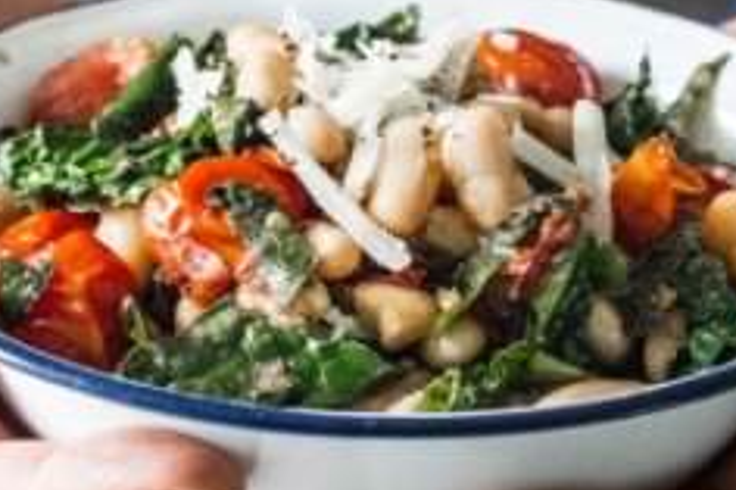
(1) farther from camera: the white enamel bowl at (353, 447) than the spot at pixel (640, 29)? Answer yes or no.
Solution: no
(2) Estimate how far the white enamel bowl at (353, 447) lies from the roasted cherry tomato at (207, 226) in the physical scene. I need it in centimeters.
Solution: 6.7 centimeters
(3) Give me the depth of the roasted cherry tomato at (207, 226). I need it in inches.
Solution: 27.4 inches
